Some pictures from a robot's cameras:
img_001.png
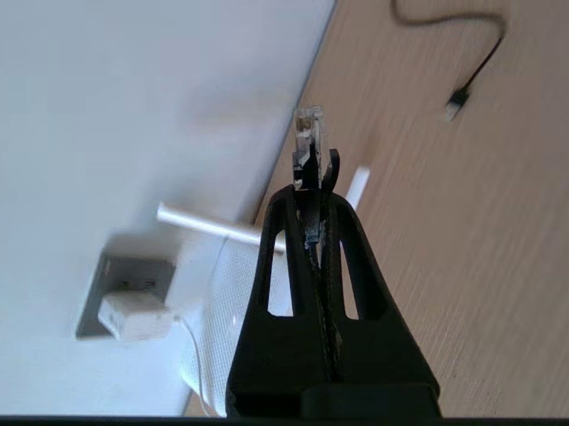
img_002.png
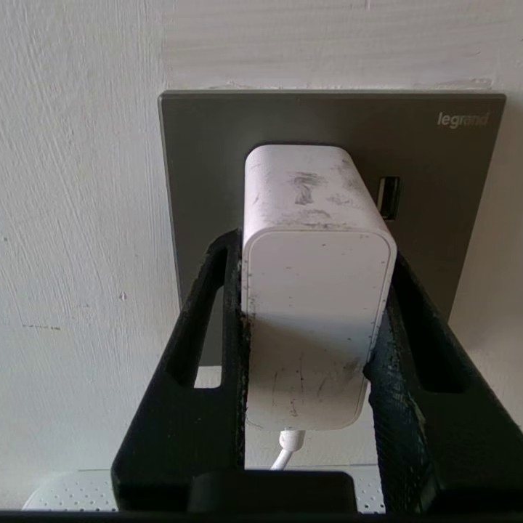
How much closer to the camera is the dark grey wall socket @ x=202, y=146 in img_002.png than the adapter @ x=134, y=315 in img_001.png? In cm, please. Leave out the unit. 24.5
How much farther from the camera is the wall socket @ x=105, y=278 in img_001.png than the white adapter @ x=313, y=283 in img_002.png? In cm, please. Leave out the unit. 28.9
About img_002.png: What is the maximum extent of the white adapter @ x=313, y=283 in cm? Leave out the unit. 7.1
